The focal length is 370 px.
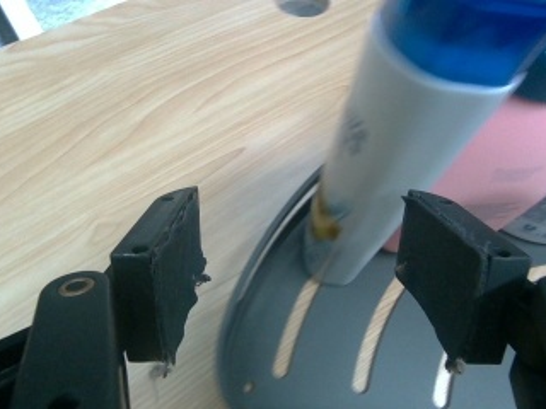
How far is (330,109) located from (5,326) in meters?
0.240

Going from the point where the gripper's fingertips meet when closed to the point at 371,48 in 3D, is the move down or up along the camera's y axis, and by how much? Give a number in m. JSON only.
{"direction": "up", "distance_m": 0.053}

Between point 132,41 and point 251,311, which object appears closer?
point 251,311

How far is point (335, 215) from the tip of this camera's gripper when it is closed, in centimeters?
5.1

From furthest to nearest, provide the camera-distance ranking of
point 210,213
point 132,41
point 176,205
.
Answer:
point 132,41
point 210,213
point 176,205

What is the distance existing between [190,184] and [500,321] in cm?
19.3

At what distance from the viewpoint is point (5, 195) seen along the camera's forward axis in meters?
0.226

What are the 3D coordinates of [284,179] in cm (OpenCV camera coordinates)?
(0.7, -1.6, 24.2)

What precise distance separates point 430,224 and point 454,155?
0.041 meters

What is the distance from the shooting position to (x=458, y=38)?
3.56 inches

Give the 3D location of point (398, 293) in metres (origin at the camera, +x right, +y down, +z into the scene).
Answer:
(0.070, 0.050, 0.209)

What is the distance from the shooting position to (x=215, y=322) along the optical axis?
0.197 m

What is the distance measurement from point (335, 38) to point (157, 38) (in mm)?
147

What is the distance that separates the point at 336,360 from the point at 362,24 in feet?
0.900

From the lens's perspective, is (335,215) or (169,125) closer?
(335,215)

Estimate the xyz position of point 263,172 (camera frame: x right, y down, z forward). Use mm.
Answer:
(-6, -21, 243)

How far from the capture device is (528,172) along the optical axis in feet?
0.484

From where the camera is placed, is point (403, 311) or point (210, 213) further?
point (210, 213)

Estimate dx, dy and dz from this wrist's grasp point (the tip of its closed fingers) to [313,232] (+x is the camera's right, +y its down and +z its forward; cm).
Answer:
(1.2, 0.7, 7.3)

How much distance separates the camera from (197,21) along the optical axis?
313mm

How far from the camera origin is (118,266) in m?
0.070

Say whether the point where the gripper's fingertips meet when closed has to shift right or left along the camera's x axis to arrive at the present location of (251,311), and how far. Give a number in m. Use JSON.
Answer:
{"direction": "left", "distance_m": 0.020}

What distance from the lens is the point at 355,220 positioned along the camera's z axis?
6.10 inches

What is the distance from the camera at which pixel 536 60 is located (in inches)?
4.66

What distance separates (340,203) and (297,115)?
13.3cm

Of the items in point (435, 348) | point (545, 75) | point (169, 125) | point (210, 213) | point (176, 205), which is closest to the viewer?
point (176, 205)

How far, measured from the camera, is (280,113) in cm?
26.9
